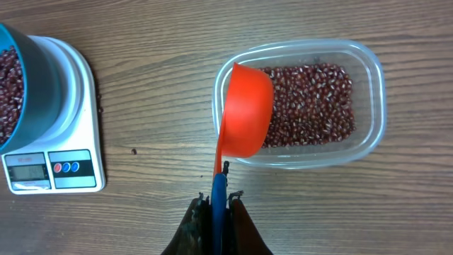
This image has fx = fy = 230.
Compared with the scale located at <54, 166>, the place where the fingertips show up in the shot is lower.
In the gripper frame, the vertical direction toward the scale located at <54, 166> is down.
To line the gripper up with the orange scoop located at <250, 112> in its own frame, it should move 15 mm to the right and 24 mm up.
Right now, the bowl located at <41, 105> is 267 mm from the gripper tips.
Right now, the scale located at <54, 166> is 336 mm from the gripper tips.
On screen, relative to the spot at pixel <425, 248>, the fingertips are higher.
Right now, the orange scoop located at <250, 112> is 56 mm from the gripper tips.
